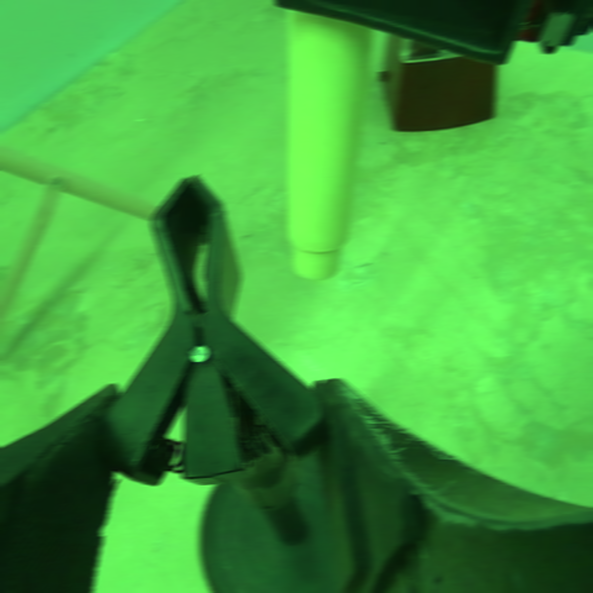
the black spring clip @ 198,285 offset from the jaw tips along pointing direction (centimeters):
1.6
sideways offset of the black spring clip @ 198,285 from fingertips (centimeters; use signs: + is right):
-0.7
